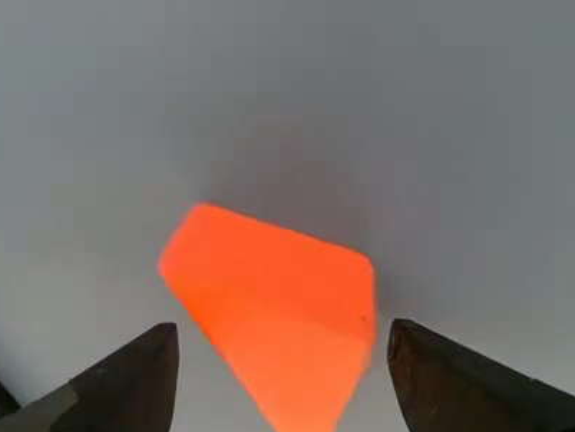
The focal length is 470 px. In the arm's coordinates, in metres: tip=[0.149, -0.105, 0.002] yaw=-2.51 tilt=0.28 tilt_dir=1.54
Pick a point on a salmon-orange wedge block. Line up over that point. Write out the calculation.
Salmon-orange wedge block: at (277, 323)
Where the gripper would land: (280, 343)
Error right in the image ~ 0.000 m
Error up in the image ~ 0.016 m
Image right, in the arm's axes = (cos(yaw), sin(yaw)) = (cos(-2.51), sin(-2.51)) = (-0.807, -0.590)
Image up, in the arm's axes = (-sin(yaw), cos(yaw)) = (0.590, -0.807)
Move = error right * image right + error up * image up = 0.000 * (-0.807, -0.590) + 0.016 * (0.590, -0.807) = (0.009, -0.013) m
New position = tip + move = (0.149, -0.105) + (0.009, -0.013) = (0.158, -0.118) m
Length of the move = sqrt(0.009**2 + (-0.013)**2) = 0.016 m
Lined up before the move (within 0.02 m)? 0.016 < 0.02, so yes
